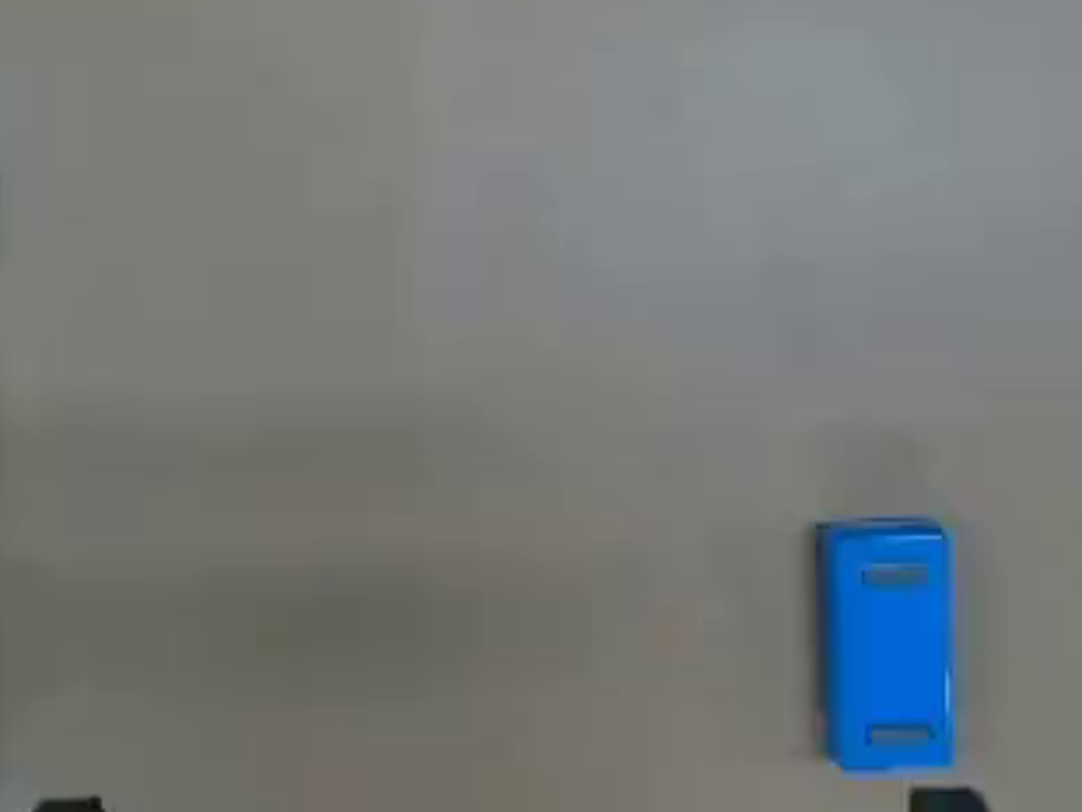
Q1. Tell me how long the blue eraser at (x=884, y=572) is, end to end. Roughly is fine. Write numbers in words.
A1. Eleven centimetres

Q2. Find the depth of the blue eraser at (x=884, y=572). Roughly is fine. Write numbers in words.
A2. Sixty centimetres

Q3. Set the gripper width for the blue eraser at (x=884, y=572): how wide is it? Roughly is fine. Write numbers in words.
A3. Six centimetres

